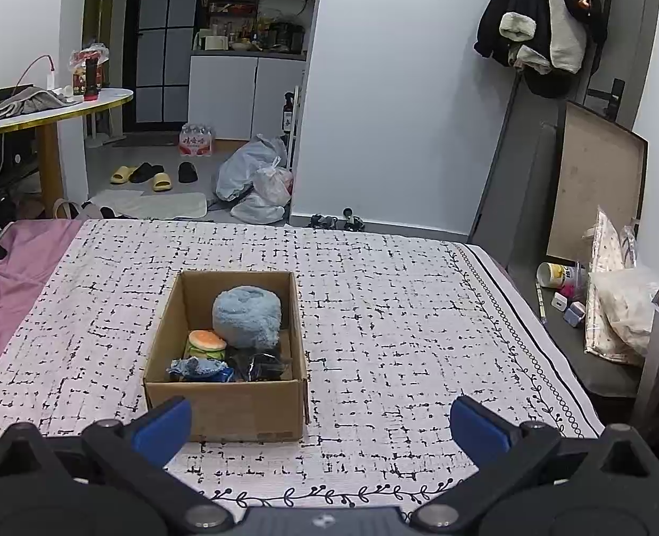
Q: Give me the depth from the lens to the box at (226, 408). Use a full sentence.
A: From the viewpoint of this photo, the box at (226, 408) is 34.0 cm away.
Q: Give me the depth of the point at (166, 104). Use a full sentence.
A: From the viewpoint of this photo, the point at (166, 104) is 295.2 cm away.
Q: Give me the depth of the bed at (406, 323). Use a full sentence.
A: From the viewpoint of this photo, the bed at (406, 323) is 62.3 cm away.
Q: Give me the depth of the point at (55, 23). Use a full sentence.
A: From the viewpoint of this photo, the point at (55, 23) is 114.8 cm away.
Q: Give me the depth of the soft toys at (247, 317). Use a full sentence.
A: From the viewpoint of this photo, the soft toys at (247, 317) are 43.9 cm away.
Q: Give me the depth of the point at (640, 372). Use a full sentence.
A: From the viewpoint of this photo, the point at (640, 372) is 62.0 cm away.
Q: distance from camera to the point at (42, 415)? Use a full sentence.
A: The depth of the point at (42, 415) is 35.2 cm.
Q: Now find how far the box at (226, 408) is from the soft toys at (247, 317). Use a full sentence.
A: The straight-line distance between the soft toys at (247, 317) and the box at (226, 408) is 12.3 cm.
